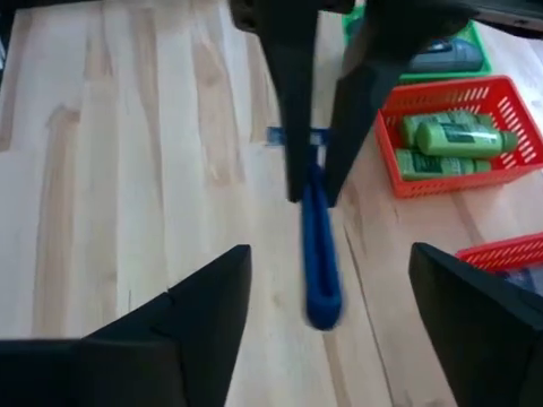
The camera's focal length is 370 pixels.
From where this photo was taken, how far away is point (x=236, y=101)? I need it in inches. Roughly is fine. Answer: Approximately 17in
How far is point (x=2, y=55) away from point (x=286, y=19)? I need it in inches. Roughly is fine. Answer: Approximately 21in
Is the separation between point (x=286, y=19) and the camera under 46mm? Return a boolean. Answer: False
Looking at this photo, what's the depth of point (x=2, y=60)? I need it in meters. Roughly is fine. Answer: Approximately 0.49m
